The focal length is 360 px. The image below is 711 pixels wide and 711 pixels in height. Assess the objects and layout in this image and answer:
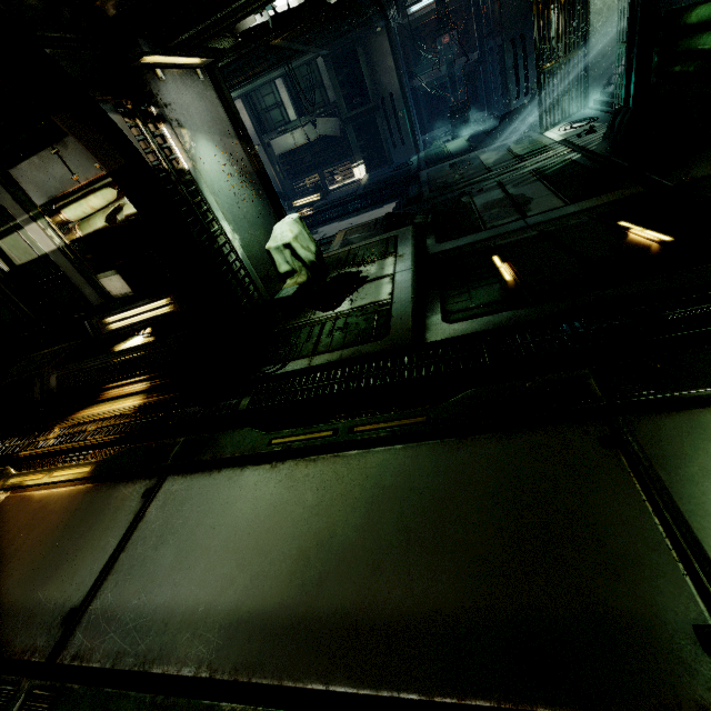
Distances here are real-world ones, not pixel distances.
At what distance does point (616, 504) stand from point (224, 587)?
2295 millimetres

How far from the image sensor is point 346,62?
13.1 meters

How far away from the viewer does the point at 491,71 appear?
51.2 feet

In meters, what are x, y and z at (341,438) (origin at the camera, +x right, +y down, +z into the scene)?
(-0.11, 0.65, 2.80)

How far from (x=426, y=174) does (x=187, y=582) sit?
12117 millimetres

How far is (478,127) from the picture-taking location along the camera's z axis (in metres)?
15.3

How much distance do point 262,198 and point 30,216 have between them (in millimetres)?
4011

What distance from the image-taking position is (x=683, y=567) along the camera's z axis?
154 cm

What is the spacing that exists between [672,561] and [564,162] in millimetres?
8652

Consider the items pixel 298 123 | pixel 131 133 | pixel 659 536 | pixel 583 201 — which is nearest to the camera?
pixel 659 536

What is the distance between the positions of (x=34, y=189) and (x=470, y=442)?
7602mm

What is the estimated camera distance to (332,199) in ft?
46.7

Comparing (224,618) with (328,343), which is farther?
(328,343)

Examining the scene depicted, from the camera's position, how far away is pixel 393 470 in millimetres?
2451

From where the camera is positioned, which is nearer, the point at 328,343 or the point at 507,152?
the point at 328,343

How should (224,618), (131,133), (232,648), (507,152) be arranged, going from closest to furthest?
(232,648) < (224,618) < (131,133) < (507,152)

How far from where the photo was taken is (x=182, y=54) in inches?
162

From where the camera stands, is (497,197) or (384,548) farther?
(497,197)

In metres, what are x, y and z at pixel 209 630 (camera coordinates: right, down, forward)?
(-0.85, 1.59, 2.06)

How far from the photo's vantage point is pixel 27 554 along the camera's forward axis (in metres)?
3.13

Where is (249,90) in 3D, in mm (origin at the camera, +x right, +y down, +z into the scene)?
(-4015, -10027, 13453)

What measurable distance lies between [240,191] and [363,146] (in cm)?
1148

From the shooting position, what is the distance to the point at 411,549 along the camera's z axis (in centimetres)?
200
